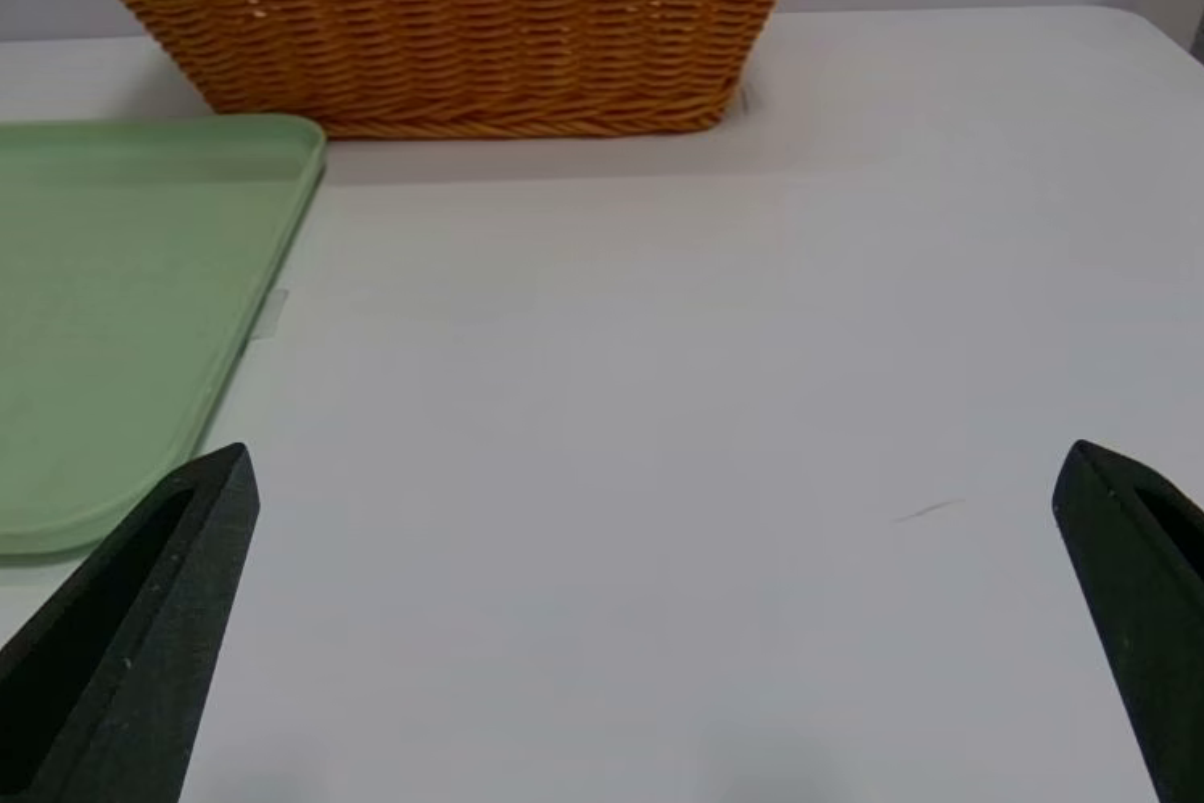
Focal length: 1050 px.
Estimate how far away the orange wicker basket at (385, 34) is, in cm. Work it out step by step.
Actual size ≈ 24.4 cm
Opposite edges: (153, 37), (755, 37)
Size in pixels = 755 - 153 = 602 px
Depth = focal length × actual size / size in pixels = 1050 × 24.4 / 602 = 42.6 cm
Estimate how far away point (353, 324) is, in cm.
34.7
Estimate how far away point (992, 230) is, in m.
0.38
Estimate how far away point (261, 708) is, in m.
0.23
